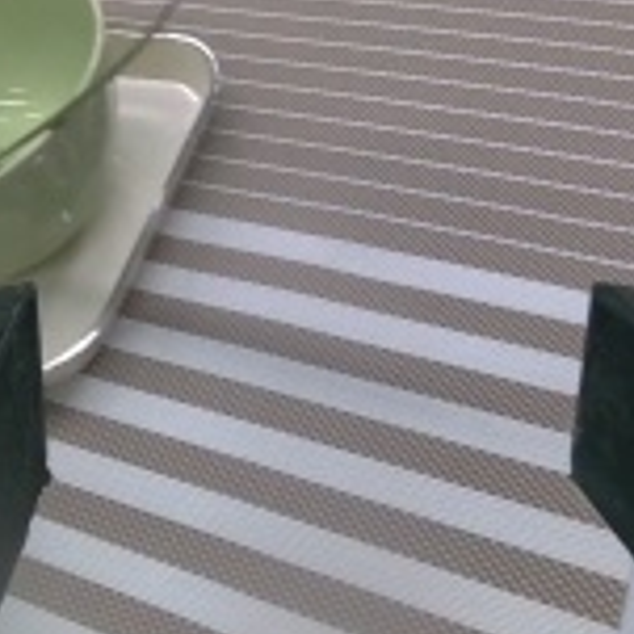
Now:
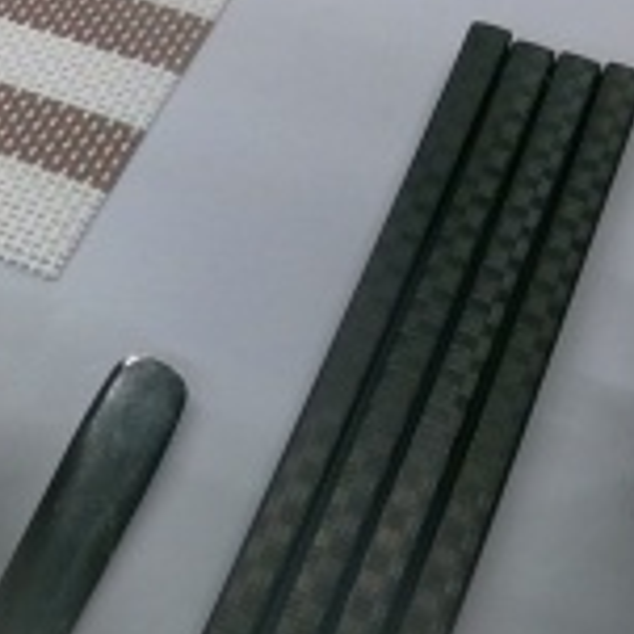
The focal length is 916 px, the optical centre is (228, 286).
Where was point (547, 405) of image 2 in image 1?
out of view
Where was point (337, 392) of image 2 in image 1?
out of view
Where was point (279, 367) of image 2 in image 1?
out of view
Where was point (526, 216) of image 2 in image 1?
out of view
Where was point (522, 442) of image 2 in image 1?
out of view
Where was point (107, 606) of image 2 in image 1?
out of view
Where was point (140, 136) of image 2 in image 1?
out of view
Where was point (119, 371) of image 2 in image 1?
out of view
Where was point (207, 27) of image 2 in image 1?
out of view
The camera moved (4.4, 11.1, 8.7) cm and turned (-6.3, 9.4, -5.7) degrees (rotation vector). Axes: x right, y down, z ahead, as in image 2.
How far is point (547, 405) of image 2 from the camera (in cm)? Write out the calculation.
In image 1: out of view, so can't triangulate
Depth by eye: about 10.7 cm
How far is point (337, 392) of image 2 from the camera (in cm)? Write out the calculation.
In image 1: out of view, so can't triangulate
Depth by eye: about 10.3 cm
